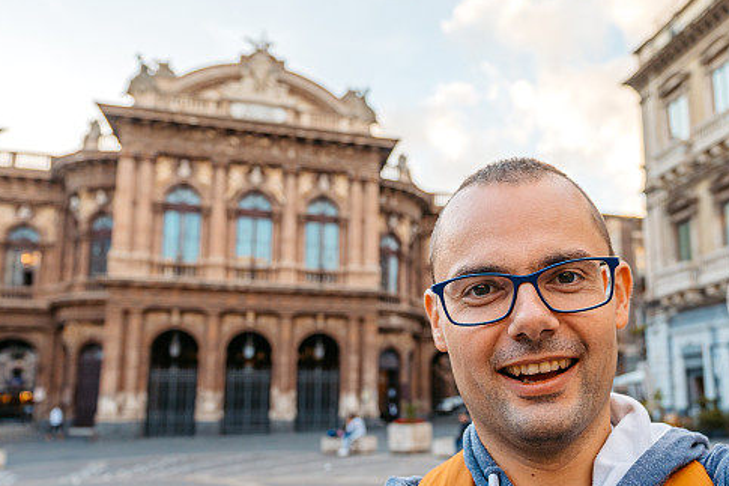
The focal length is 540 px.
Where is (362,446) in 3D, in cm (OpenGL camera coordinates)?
(-1, -545, -1427)

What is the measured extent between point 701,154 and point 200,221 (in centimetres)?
1856

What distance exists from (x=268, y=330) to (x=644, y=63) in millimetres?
17768

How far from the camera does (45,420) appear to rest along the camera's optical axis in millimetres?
24151

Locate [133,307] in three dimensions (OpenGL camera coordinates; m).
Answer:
(-8.38, -2.52, -21.77)

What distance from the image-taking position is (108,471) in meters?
12.7

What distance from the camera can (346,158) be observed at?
80.1 feet

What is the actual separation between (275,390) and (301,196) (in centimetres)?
805

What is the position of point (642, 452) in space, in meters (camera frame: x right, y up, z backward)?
(0.65, -0.49, -1.15)

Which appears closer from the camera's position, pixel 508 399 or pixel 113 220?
pixel 508 399

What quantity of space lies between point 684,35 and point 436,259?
20615mm

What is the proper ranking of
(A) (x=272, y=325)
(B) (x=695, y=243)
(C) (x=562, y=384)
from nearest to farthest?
(C) (x=562, y=384) → (B) (x=695, y=243) → (A) (x=272, y=325)

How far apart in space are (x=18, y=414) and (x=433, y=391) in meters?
21.1

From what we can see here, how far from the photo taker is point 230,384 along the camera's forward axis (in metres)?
21.7

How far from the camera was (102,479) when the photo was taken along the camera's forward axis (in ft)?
38.3

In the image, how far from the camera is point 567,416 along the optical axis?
1.17m

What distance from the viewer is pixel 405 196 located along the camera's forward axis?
2738 centimetres

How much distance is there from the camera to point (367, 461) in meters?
12.8

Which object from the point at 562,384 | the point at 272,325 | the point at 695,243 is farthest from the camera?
the point at 272,325

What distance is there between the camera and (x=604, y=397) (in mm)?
1240

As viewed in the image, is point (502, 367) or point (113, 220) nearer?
point (502, 367)

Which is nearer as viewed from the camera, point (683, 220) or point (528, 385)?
point (528, 385)

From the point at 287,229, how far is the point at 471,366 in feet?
72.8
